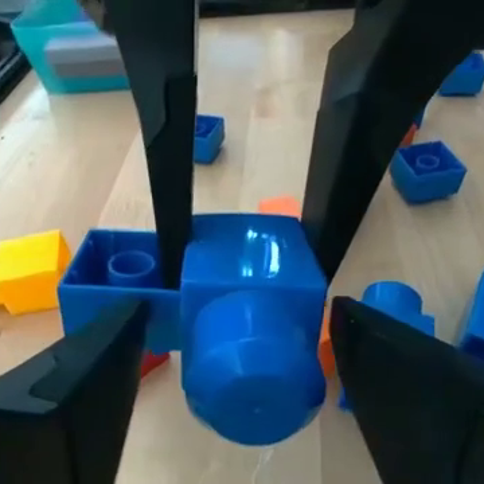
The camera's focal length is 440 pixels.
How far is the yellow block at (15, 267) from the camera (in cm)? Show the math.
Real size ≈ 4.2 cm
Edge pixels: (10, 239), (25, 313)
Apparent size = √((25 − 10)² + (313 − 239)²) = 76 px
Distance = focal length × real size / apparent size = 440 × 4.2 / 76 = 24.3 cm
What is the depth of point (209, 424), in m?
0.081
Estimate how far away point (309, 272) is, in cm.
9.4
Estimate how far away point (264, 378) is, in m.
0.075
